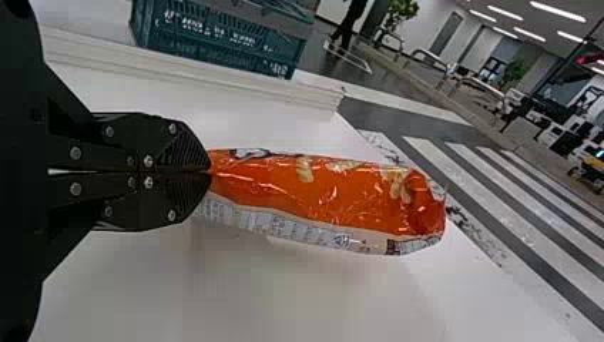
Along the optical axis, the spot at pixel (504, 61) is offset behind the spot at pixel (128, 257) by 821.8 cm.
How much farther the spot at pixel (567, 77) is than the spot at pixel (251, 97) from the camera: 444.0 cm.
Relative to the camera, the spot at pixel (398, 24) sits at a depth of 840.8 cm.
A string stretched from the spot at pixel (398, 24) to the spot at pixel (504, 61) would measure 312.9 cm.
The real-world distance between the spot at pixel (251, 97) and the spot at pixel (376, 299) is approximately 42.8 cm.
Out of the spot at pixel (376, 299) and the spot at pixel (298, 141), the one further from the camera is the spot at pixel (298, 141).
